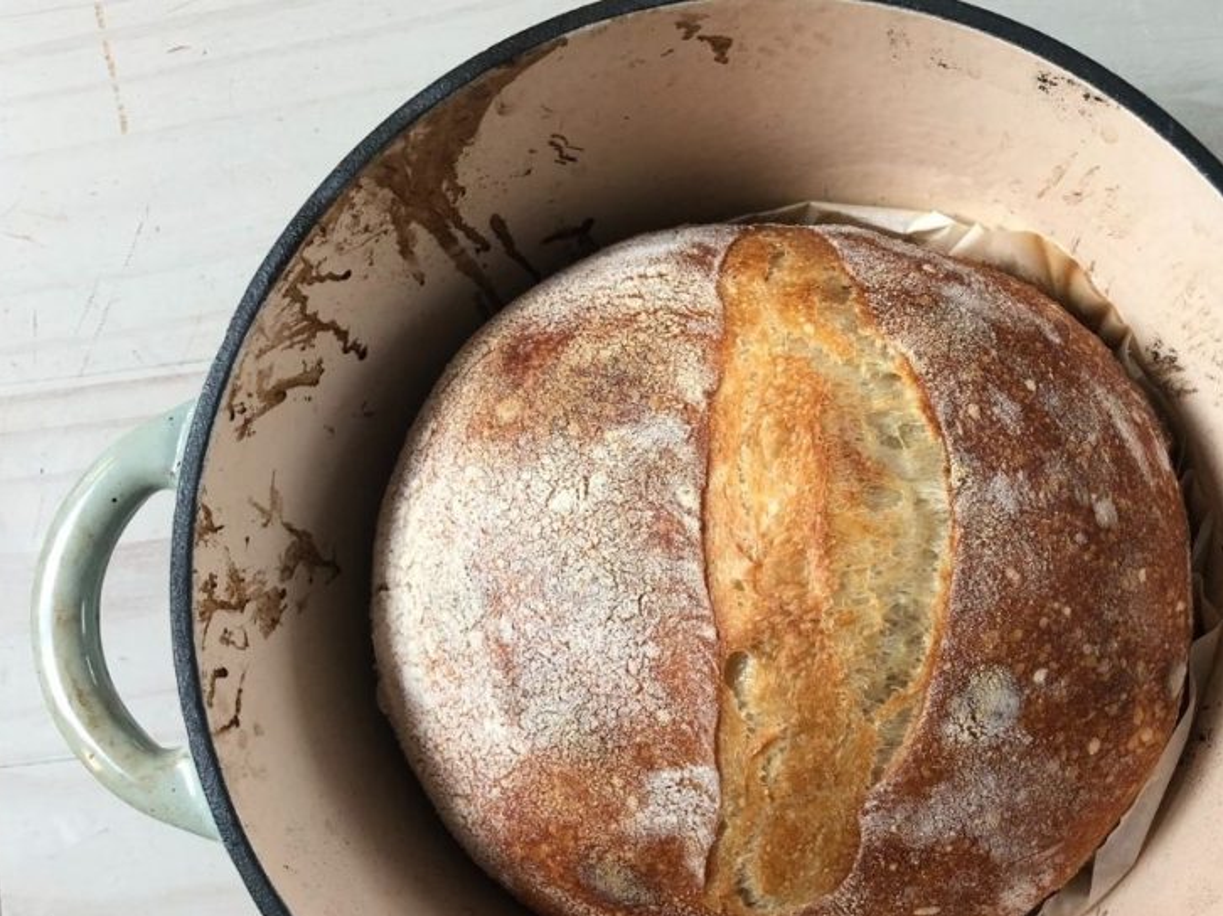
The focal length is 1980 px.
[request] Tell me how far into the scene the round boule bread sits, measured from the camera. Reply in plain English.
[reply] 459 mm.
[request] depth of the parchment paper
Reply in plain English.
[reply] I'd estimate 506 mm.
